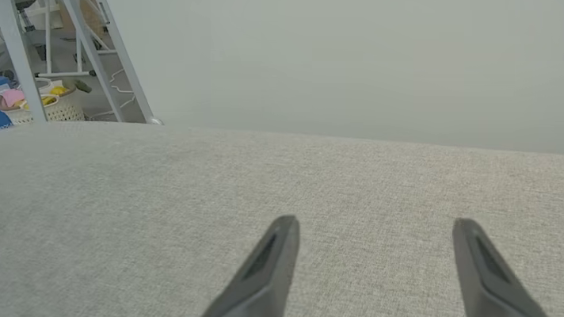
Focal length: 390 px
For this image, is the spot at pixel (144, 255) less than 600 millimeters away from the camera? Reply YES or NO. YES
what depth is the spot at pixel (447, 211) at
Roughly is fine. 23 centimeters
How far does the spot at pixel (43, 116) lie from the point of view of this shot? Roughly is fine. 124 centimeters
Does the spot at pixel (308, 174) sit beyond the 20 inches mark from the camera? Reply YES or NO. NO
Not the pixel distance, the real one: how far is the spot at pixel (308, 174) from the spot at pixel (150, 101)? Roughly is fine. 60 centimeters
